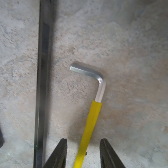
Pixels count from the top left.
sensor-to-yellow-sleeved hex key at [92, 119] distance ... 9.2 cm
sensor-to-black hex key at [42, 87] distance ... 9.2 cm
sideways alignment to the yellow-sleeved hex key at [92, 119] ... 0.8 cm to the right
sideways and up-down end effector shift to the black hex key at [42, 87] ... 4.1 cm to the left and 4.7 cm up
Camera frame vertical offset sign from the tool axis for the yellow-sleeved hex key at [92, 119] ... Up
